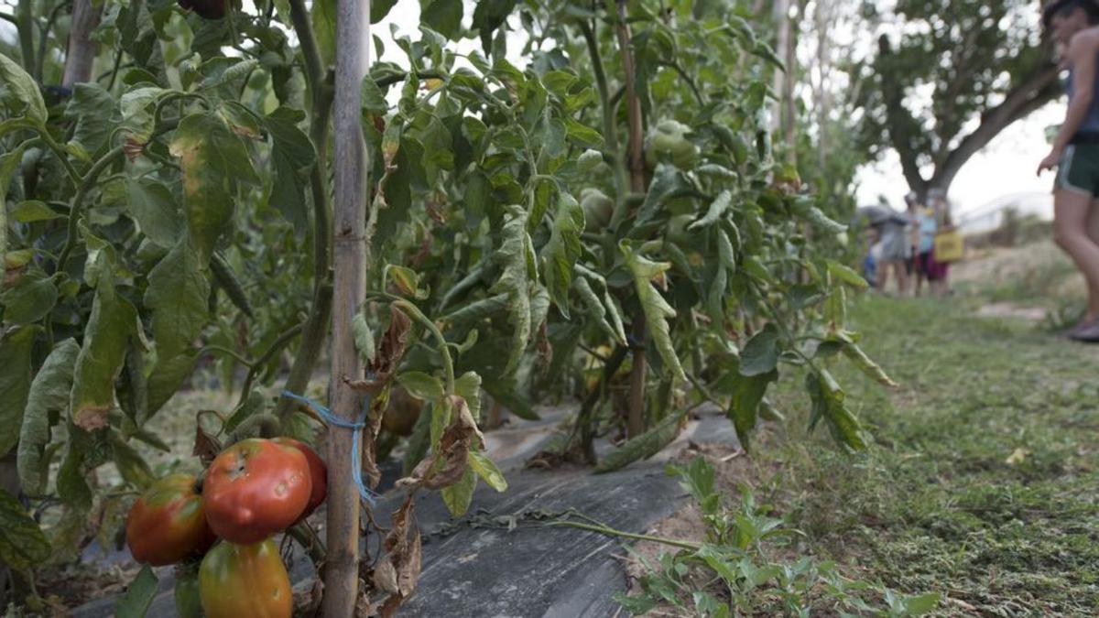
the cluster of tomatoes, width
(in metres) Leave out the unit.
0.136
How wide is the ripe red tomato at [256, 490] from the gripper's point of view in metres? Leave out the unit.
0.081
